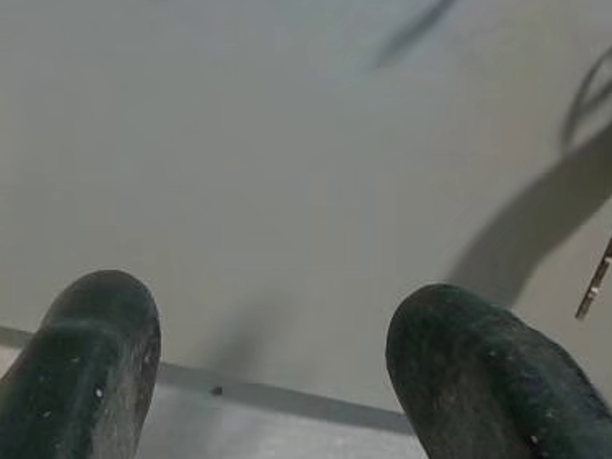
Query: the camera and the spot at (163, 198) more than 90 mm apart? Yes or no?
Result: yes
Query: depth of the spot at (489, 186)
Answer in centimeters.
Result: 21.8
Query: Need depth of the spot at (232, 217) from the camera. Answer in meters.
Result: 0.202
